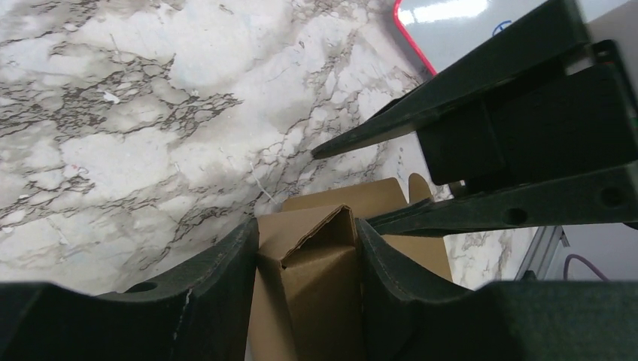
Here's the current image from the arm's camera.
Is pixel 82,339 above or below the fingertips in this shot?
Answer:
below
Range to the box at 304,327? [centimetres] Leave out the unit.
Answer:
11.7
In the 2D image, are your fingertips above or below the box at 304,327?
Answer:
above
